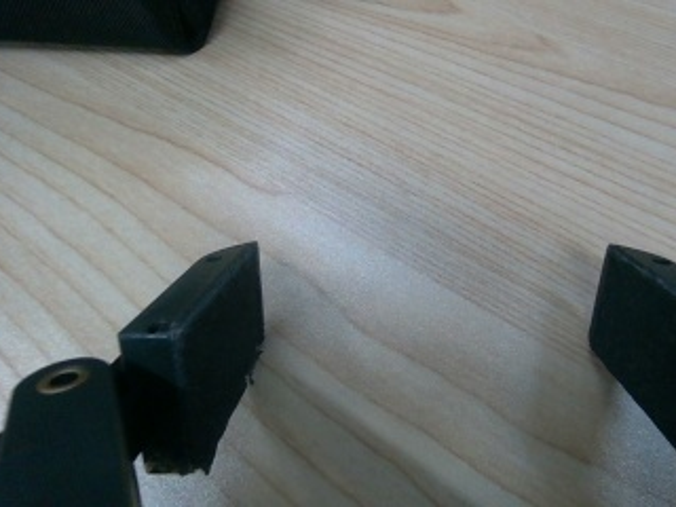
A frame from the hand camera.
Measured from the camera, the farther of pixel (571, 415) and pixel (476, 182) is pixel (476, 182).
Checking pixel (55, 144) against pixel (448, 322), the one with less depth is pixel (448, 322).
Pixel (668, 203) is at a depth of 0.111 m.
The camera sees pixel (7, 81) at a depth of 0.153 m.
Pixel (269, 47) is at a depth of 0.152 m.
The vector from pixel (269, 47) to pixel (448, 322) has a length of 0.108 m.
